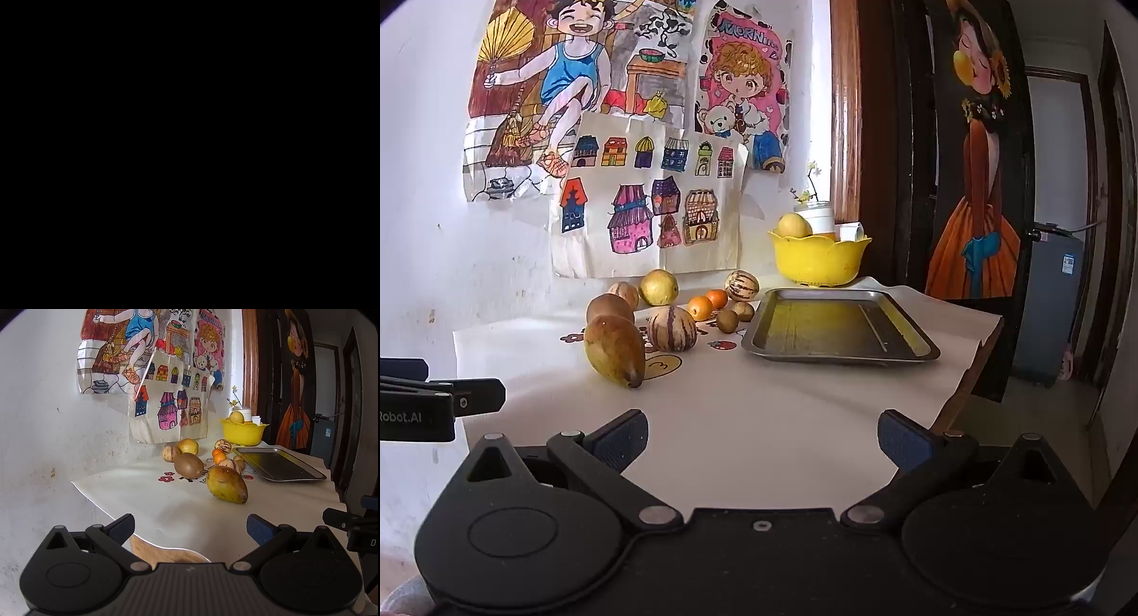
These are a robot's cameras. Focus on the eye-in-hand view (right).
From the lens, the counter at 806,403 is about 10.4 inches away.
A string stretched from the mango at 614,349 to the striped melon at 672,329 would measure 3.3 inches.
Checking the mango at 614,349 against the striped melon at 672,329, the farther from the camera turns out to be the striped melon.
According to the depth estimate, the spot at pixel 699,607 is 1.4 inches from the camera.
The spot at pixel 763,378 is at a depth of 12.1 inches.
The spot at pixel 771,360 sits 13.3 inches from the camera.
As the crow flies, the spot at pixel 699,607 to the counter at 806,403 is 9.3 inches.
